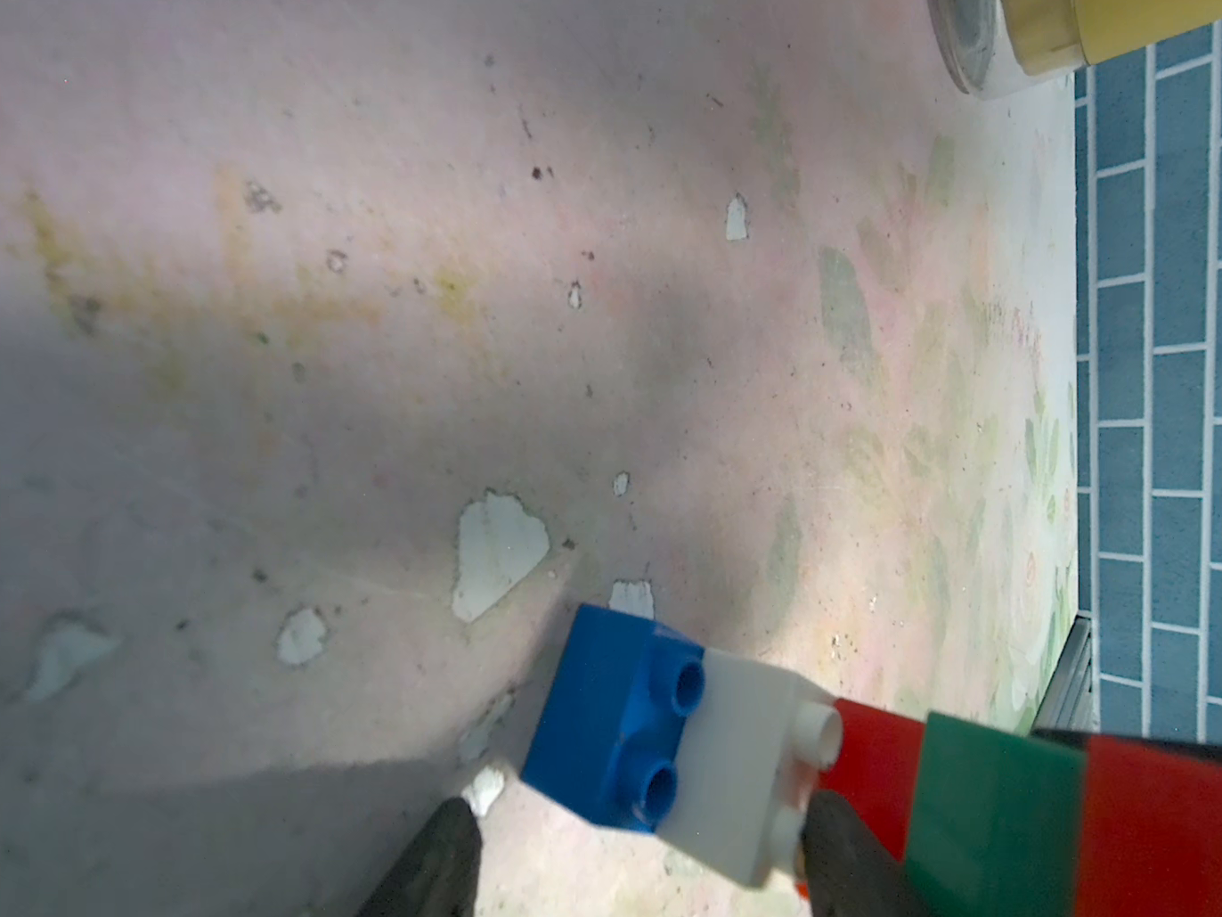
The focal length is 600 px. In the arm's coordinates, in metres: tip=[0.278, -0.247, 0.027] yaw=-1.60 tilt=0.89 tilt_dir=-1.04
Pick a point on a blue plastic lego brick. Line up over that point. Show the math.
Blue plastic lego brick: pixel (630, 675)
Going straight down, the gripper lands at: (629, 798)
Error right in the picture ~ 0.003 m
Error up in the picture ~ 0.017 m
Picture right, in the arm's axes = (cos(yaw), sin(yaw)) = (cos(-1.60), sin(-1.60)) = (-0.029, -1.000)
Picture up, in the arm's axes = (-sin(yaw), cos(yaw)) = (1.000, -0.029)
Move = error right * picture right + error up * picture up = 0.003 * (-0.029, -1.000) + 0.017 * (1.000, -0.029) = (0.017, -0.003) m
Target = tip + move = (0.278, -0.247) + (0.017, -0.003) = (0.295, -0.250) m
Distance to move = sqrt(0.017**2 + (-0.003)**2) = 0.017 m
Lined up already (within 0.02 m)? 0.017 < 0.02, so yes
